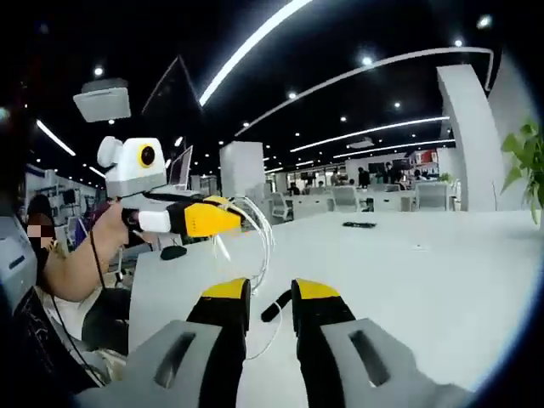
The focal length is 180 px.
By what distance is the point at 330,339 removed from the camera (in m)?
0.05

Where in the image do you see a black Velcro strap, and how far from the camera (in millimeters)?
[273,307], 227 millimeters

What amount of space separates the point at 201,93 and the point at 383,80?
3148 mm

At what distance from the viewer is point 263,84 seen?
2.65 m

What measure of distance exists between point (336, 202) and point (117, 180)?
8.843 feet

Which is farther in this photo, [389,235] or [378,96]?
[378,96]

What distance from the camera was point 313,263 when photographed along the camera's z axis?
0.41 m

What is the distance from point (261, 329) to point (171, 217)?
184 mm

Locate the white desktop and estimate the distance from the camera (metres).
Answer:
(408, 280), 0.237 metres

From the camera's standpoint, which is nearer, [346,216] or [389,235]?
[389,235]

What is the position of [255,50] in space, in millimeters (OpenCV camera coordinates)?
(-205, -2100, 1810)

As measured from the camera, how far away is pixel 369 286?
26.2cm

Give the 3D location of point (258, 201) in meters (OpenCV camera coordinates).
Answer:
(-0.267, -0.049, 4.187)

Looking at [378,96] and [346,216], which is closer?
[346,216]

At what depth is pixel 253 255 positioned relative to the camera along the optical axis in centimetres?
51.3

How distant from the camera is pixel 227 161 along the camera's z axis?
482.5 centimetres

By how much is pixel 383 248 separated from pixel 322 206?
2419 mm

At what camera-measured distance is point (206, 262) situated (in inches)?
18.46

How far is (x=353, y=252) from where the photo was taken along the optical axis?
17.61 inches
